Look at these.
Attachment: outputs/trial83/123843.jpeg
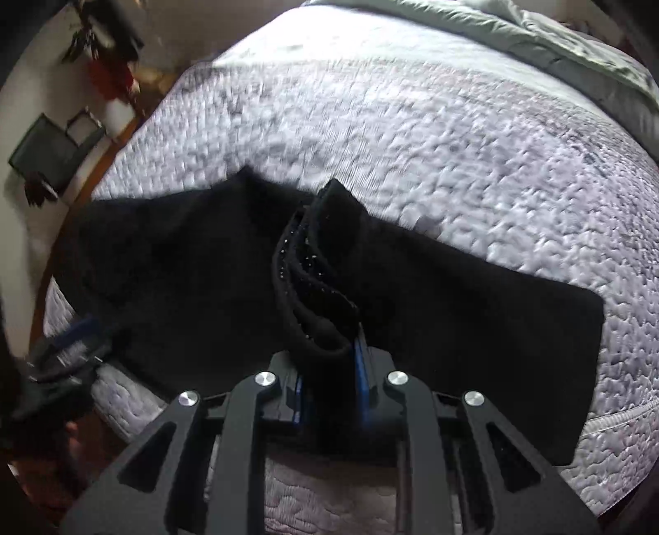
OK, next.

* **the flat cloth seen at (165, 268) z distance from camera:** 0.205 m
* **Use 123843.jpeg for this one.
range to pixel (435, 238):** 0.200 m
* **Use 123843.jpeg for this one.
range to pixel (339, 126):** 0.279 m
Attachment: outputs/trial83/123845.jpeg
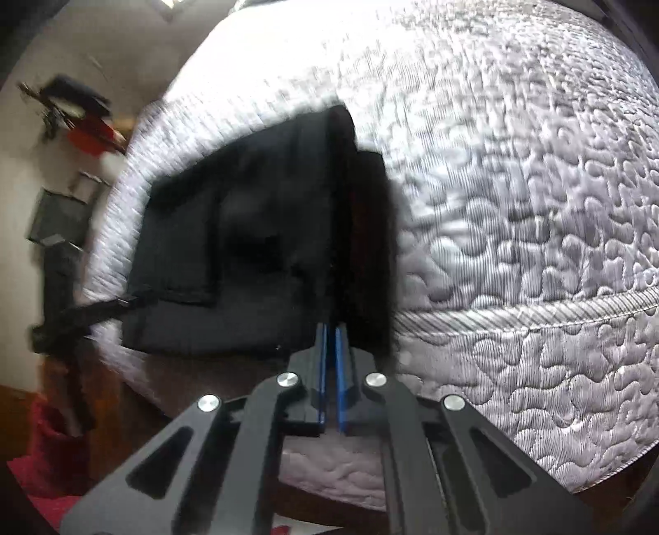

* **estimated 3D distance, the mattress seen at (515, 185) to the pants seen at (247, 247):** 0.194 m
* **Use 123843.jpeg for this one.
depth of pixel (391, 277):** 0.176 m
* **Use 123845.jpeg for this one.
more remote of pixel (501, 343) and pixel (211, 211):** pixel (211, 211)
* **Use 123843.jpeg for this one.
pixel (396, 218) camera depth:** 0.214 m
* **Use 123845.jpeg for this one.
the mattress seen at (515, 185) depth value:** 0.137 m
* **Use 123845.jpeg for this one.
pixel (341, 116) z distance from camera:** 0.153 m
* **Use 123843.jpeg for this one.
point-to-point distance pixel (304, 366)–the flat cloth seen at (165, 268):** 0.195 m
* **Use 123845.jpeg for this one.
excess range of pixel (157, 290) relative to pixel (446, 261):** 0.048 m
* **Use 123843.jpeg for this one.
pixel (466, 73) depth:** 0.345 m
